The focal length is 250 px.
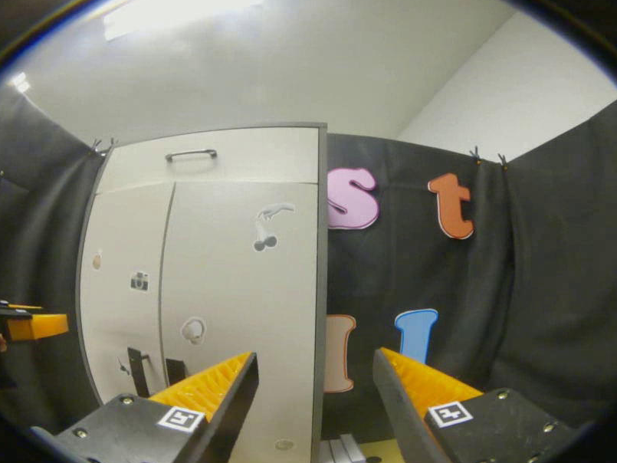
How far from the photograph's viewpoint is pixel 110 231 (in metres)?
0.405

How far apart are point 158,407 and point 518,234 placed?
1175 mm

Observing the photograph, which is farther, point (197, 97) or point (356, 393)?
point (197, 97)

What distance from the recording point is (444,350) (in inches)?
26.10

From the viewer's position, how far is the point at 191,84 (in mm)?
1548

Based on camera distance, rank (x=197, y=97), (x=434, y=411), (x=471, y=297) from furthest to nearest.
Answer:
(x=197, y=97) → (x=471, y=297) → (x=434, y=411)

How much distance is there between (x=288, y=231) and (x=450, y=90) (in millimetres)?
2160

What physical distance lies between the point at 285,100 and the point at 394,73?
990mm

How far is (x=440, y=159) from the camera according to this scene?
87.5 centimetres

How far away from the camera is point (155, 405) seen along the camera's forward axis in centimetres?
5.7

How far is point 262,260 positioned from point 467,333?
78.9cm

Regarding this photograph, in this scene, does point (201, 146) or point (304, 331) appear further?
point (201, 146)

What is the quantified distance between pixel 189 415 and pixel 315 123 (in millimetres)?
568

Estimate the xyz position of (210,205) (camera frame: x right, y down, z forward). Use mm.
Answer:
(-179, -56, 424)

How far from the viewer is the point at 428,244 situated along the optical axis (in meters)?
0.750

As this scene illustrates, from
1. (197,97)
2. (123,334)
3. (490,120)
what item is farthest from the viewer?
(197,97)

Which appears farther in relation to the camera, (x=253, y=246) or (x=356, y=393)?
(x=356, y=393)

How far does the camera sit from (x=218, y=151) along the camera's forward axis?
1.513 feet

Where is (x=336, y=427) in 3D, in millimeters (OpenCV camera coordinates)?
(94, 743, 573)

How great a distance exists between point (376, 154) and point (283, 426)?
0.959 meters

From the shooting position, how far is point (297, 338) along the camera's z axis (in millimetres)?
369

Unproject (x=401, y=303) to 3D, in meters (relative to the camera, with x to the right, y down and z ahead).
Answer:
(0.290, 0.249, 0.695)

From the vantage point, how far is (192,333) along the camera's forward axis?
14.16 inches
